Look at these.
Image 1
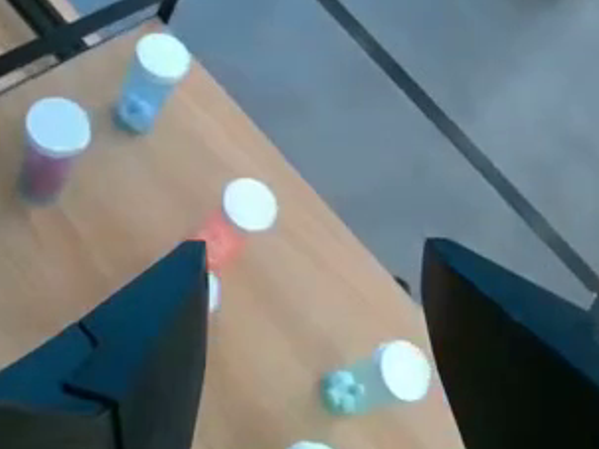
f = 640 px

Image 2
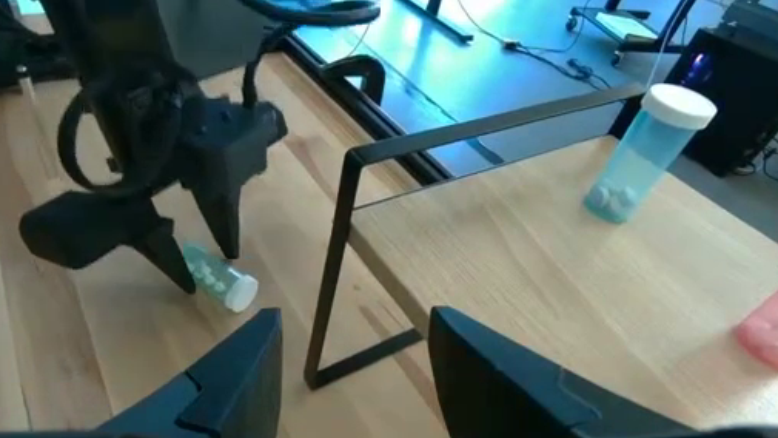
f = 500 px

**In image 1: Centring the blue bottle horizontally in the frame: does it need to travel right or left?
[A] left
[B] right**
B

